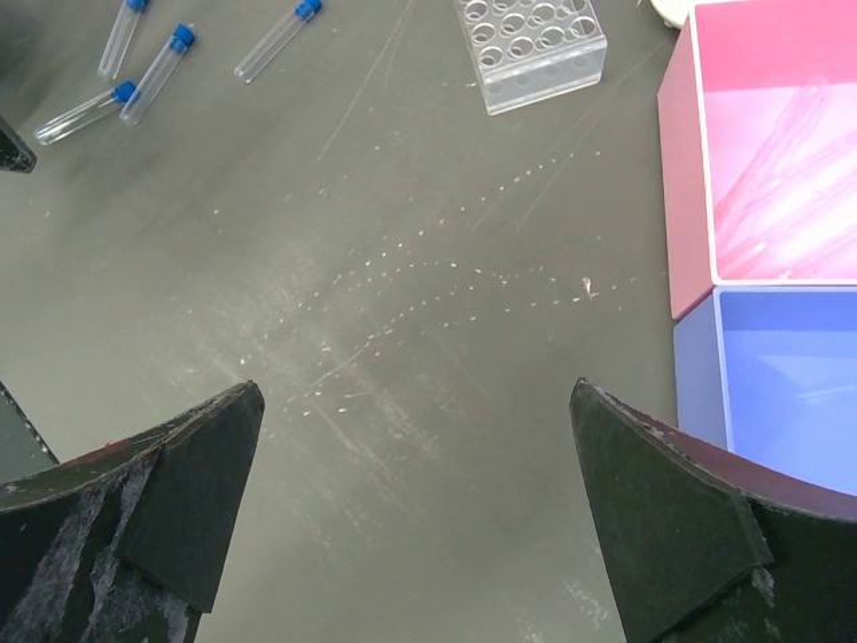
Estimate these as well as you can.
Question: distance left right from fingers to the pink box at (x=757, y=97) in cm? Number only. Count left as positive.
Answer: -20.3

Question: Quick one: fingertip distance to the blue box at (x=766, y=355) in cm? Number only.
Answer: 22.6

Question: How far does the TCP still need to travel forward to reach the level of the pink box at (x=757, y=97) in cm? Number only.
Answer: 22.6

